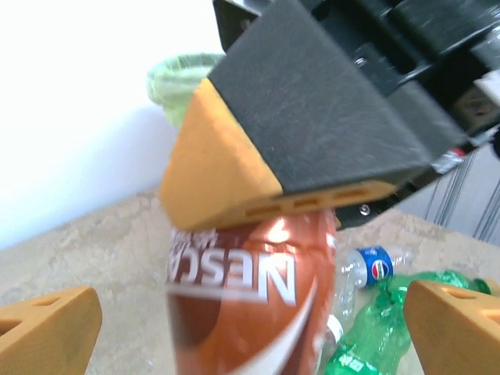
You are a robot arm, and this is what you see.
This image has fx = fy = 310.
Under the convention that brightness falls off with distance from the lens in a depth image, which object shows up more brightly, the brown bottle located at (251, 287) or the plastic bottle located at (363, 266)? the brown bottle
With y growing downward, would a filter keeping objects whose y is greater than the y of the green bottle located at (372, 348) keep the plastic bottle located at (363, 266)? no
If this photo were converted to a disparity image with closer points shown lighter, which would be lighter, the green bottle located at (372, 348) or the brown bottle located at (251, 287)? the brown bottle
To correct an aim that landed on the green bottle located at (372, 348) when the brown bottle located at (251, 287) was the target, which way in the image should it move, left or right? left
Someone behind the camera has a finger on the brown bottle located at (251, 287). Should I tell them to slide it right or left to reach the plastic bottle located at (363, 266)? right
Do you disagree or agree: the gripper isn't to the right of the green bottle located at (372, 348) in the wrist camera image. agree
